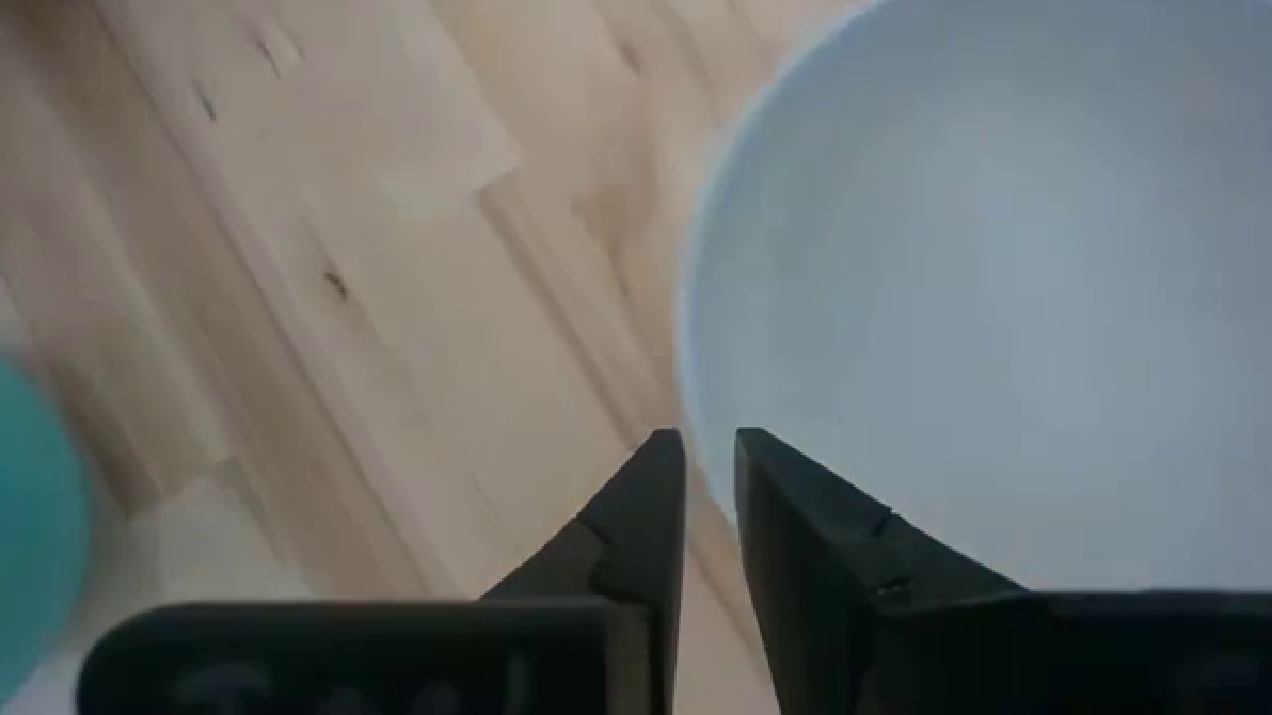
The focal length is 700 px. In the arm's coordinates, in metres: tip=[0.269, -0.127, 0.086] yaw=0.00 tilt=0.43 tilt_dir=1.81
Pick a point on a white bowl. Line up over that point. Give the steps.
White bowl: pixel (1002, 299)
Where the gripper would land: (713, 417)
Offset right in the image ≈ 0.083 m
Offset up in the image ≈ 0.034 m
Image right, in the arm's axes = (cos(yaw), sin(yaw)) = (cos(0.00), sin(0.00)) = (1.000, 0.000)
Image up, in the arm's axes = (-sin(yaw), cos(yaw)) = (0.000, 1.000)
Move = offset right × image right + offset up × image up = 0.083 × (1.000, 0.000) + 0.034 × (0.000, 1.000) = (0.083, 0.034) m
New position = tip + move = (0.269, -0.127) + (0.083, 0.034) = (0.352, -0.093) m
Distance to move = √(0.083² + 0.034²) = 0.090 m
Already lined up (within 0.02 m)? 0.090 ≥ 0.02, so no
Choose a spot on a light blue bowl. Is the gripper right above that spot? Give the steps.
Light blue bowl: pixel (20, 470)
Where the gripper would land: (713, 417)
Offset right in the image ≈ -0.225 m
Offset up in the image ≈ -0.019 m
Image right, in the arm's axes = (cos(yaw), sin(yaw)) = (cos(0.00), sin(0.00)) = (1.000, 0.000)
Image up, in the arm's axes = (-sin(yaw), cos(yaw)) = (0.000, 1.000)
Move = offset right × image right + offset up × image up = -0.225 × (1.000, 0.000) + (-0.019) × (0.000, 1.000) = (-0.225, -0.019) m
New position = tip + move = (0.269, -0.127) + (-0.225, -0.019) = (0.044, -0.146) m
Distance to move = √((-0.225)² + (-0.019)²) = 0.226 m
Lined up (within 0.02 m)? 0.226 ≥ 0.02, so no
